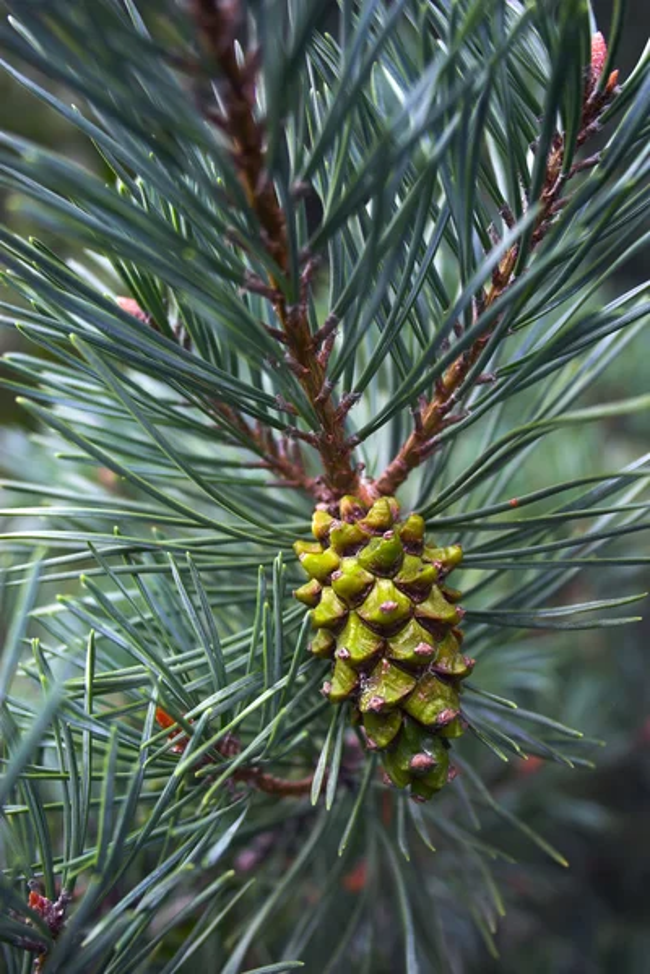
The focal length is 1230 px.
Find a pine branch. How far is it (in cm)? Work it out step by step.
Pixel: (501, 281)
Opposite edges: (394, 492), (605, 47)
Apparent size = √((605 - 394)² + (492 - 47)²) = 492 px
Real size ≈ 7.6 cm
Depth = focal length × real size / apparent size = 1230 × 7.6 / 492 = 19.0 cm
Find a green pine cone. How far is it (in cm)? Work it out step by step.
Pixel: (389, 633)
Opposite edges: (353, 497), (431, 796)
Apparent size = √((431 - 353)² + (796 - 497)²) = 309 px
Real size ≈ 4.6 cm
Depth = focal length × real size / apparent size = 1230 × 4.6 / 309 = 18.3 cm
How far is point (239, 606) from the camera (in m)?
0.228
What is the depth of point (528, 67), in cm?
18.4
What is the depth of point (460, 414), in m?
0.195
